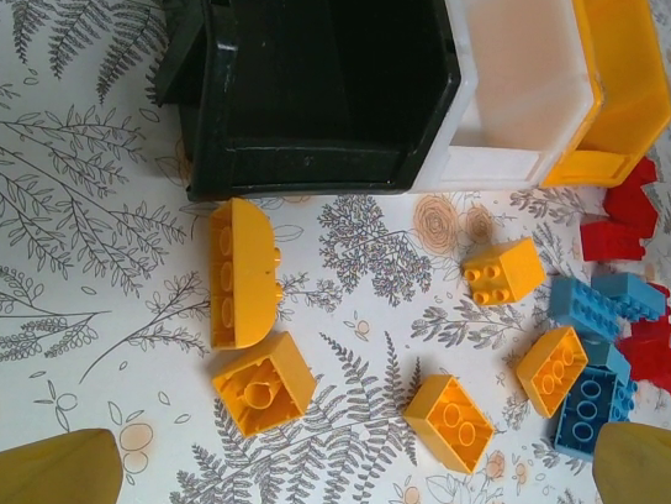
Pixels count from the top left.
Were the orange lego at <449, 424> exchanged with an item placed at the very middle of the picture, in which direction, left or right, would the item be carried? right
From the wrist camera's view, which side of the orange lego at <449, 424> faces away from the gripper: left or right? right
